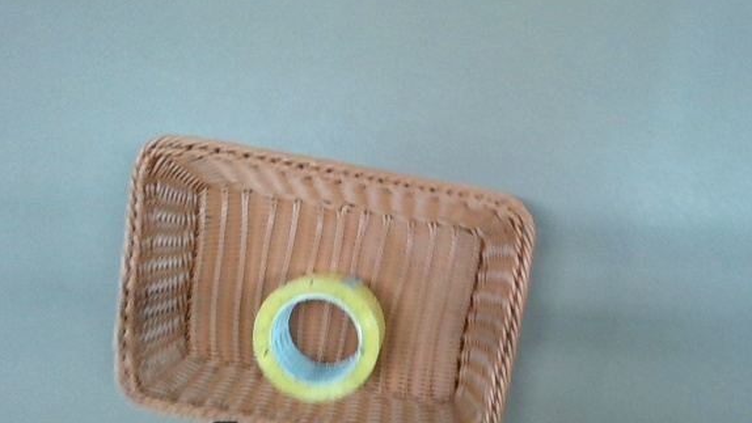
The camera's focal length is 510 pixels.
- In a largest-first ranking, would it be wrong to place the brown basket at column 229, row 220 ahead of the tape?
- No
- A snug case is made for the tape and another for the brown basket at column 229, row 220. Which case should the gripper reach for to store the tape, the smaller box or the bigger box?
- The smaller box
